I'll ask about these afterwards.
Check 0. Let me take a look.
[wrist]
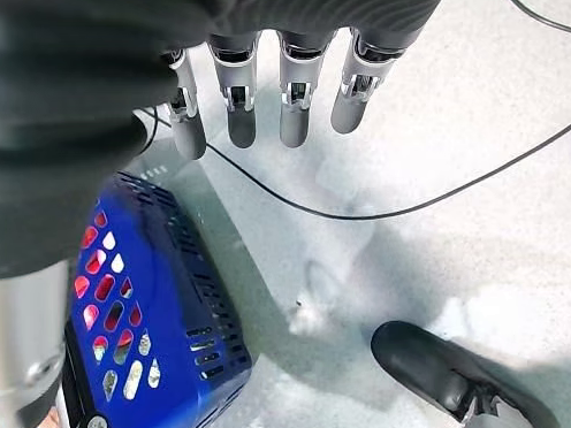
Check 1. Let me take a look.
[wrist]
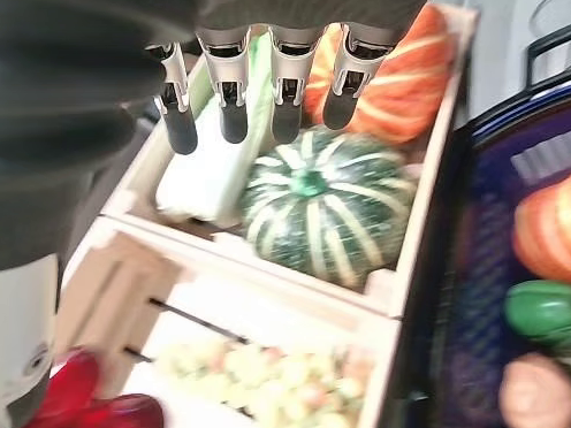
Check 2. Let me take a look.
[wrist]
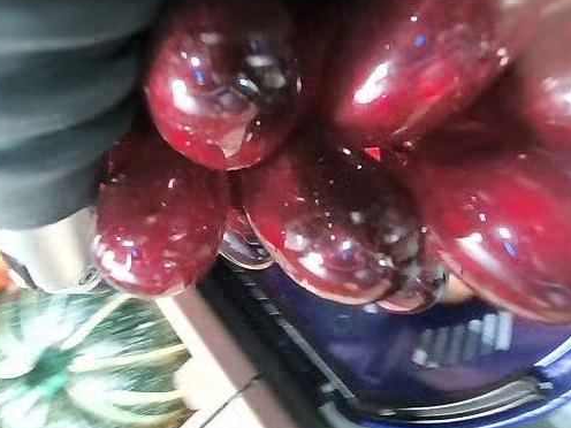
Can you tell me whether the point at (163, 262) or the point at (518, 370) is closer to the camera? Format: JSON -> {"value": "point at (163, 262)"}
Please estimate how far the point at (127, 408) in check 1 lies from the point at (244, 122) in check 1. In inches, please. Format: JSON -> {"value_in": 5.1}
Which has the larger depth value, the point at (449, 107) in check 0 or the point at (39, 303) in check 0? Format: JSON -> {"value": "point at (449, 107) in check 0"}
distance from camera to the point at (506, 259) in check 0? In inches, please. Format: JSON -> {"value_in": 18.7}
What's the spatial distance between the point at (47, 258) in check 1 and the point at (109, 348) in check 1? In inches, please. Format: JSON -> {"value_in": 20.4}
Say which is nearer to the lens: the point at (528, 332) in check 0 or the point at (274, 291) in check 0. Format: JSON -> {"value": "point at (528, 332) in check 0"}
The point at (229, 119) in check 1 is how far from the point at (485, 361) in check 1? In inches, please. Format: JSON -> {"value_in": 18.4}
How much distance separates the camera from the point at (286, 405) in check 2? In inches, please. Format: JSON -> {"value_in": 11.6}
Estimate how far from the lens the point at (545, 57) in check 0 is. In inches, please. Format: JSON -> {"value_in": 19.8}
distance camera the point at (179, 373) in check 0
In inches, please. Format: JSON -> {"value_in": 13.0}
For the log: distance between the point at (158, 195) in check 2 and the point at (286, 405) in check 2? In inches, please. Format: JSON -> {"value_in": 11.2}
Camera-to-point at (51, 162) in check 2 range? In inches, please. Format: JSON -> {"value_in": 2.0}
